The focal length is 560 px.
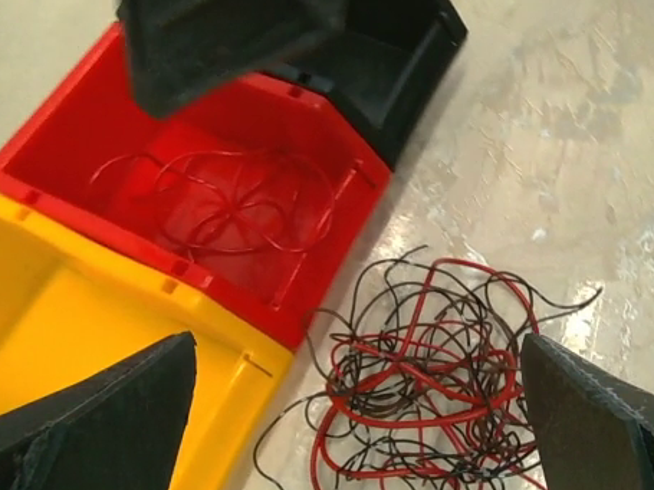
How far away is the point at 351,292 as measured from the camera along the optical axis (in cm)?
34.0

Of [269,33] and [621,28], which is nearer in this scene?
[269,33]

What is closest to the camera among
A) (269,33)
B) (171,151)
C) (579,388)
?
(579,388)

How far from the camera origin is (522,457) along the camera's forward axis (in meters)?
0.289

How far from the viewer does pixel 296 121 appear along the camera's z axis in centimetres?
31.9

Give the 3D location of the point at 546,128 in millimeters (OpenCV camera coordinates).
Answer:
(150, -80, 370)

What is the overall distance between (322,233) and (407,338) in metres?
0.078

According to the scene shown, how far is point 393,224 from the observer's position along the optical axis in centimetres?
35.5

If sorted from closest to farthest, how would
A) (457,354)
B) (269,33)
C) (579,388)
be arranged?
(579,388) < (269,33) < (457,354)

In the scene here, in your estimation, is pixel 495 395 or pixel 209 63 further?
pixel 495 395

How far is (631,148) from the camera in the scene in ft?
1.171

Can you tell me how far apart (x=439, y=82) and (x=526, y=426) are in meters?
0.218

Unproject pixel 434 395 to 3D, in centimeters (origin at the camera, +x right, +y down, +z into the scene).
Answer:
(6.1, 8.5, 30.8)

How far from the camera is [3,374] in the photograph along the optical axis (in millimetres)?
342

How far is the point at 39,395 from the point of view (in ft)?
1.096

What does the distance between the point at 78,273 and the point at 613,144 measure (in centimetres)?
35.6

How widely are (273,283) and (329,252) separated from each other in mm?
51

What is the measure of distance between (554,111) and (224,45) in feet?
0.923

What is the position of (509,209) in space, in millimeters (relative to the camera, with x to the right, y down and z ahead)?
(117, -23, 349)

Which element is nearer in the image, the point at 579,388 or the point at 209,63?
the point at 579,388

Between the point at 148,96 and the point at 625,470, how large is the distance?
0.547ft

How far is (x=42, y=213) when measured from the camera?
292mm

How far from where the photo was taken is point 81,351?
0.342m
